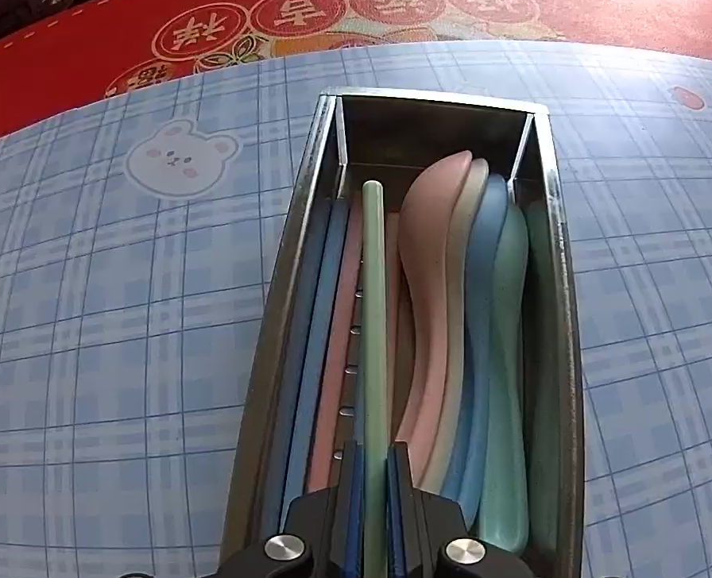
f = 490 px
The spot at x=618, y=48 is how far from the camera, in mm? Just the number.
286

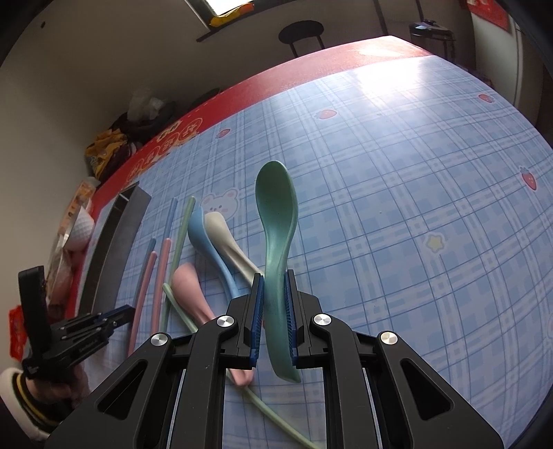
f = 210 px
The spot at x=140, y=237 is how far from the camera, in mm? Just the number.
302

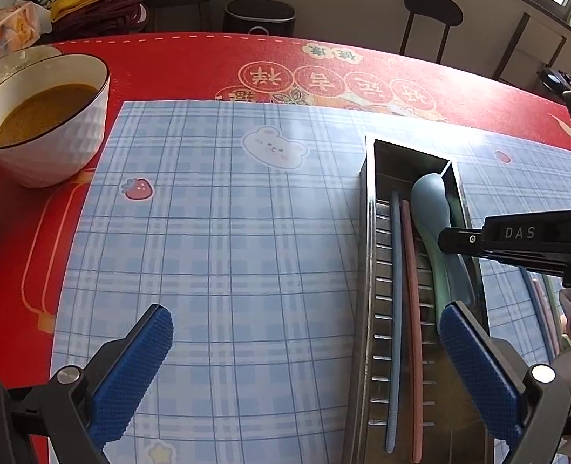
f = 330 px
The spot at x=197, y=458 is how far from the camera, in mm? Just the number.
162

